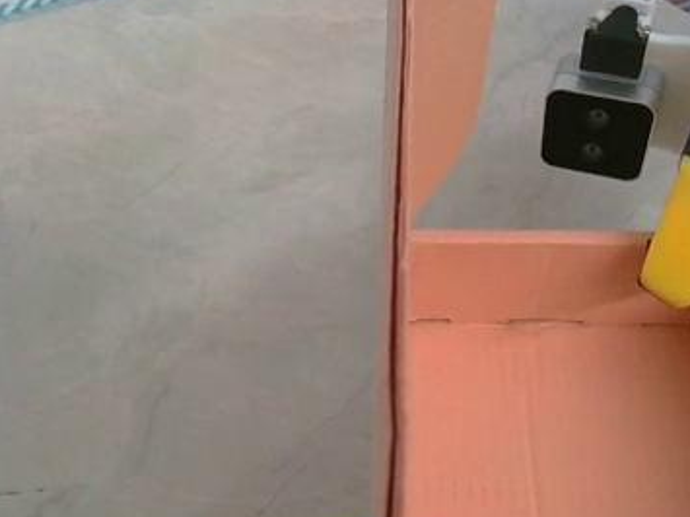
Q: At what distance from the camera does the surface at <133, 516> appear? A rough figure will do.
A: I'd say 27 cm.
Q: Compute the depth of the surface at <152, 267> in camera coordinates. A rough figure will do.
A: Maybe 34 cm.
Q: From the camera, how far is the surface at <335, 199>? A rough figure will do.
A: Approximately 39 cm.
Q: the camera and the surface at <558, 185> less than 95 cm apart?
A: yes
